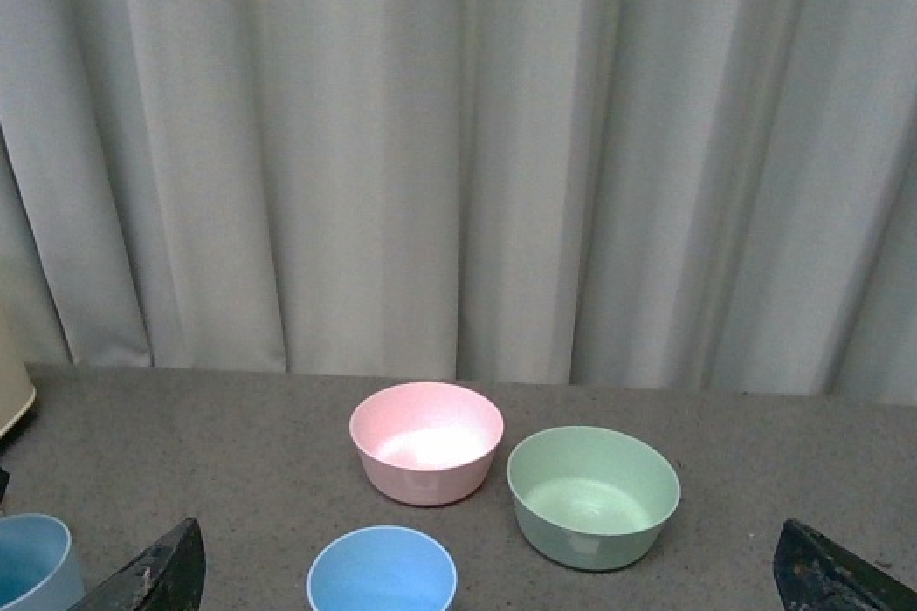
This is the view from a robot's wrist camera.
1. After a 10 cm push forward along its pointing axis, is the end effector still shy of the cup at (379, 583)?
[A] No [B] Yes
B
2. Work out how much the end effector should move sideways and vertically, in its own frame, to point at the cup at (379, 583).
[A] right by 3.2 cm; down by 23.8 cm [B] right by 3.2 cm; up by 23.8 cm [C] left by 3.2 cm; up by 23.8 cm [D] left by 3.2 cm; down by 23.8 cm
D
